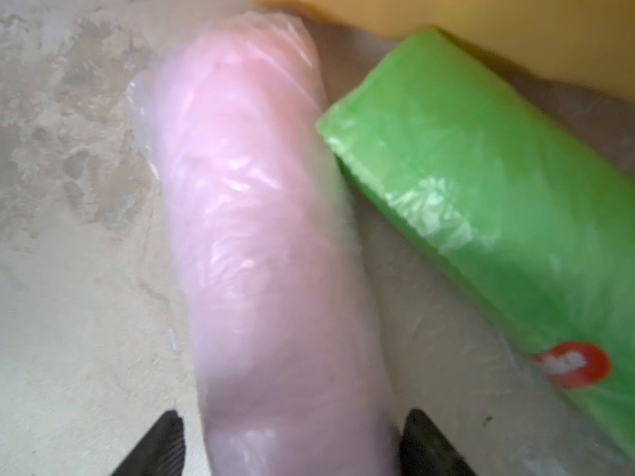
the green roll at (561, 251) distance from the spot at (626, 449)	4 centimeters.
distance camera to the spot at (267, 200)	9 centimeters.
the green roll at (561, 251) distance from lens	8 centimeters.
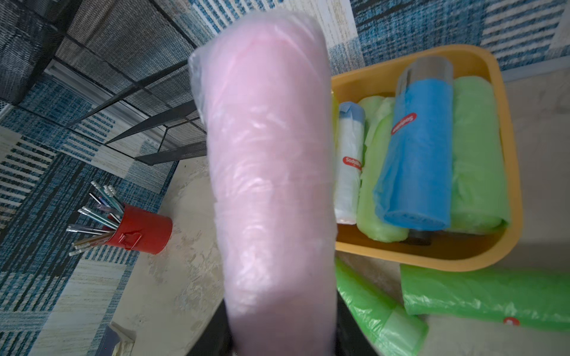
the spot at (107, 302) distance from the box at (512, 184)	84 centimeters.
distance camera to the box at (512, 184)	16 centimeters.
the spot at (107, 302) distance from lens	56 centimeters.
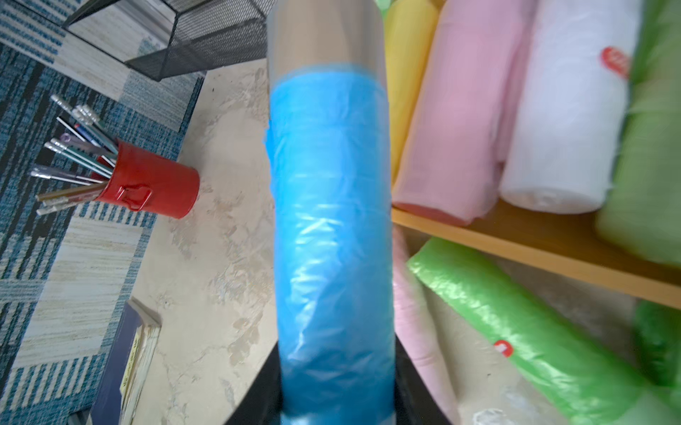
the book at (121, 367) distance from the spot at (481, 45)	61 centimeters.
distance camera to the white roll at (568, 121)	11 centimeters.
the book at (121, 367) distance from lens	39 centimeters.
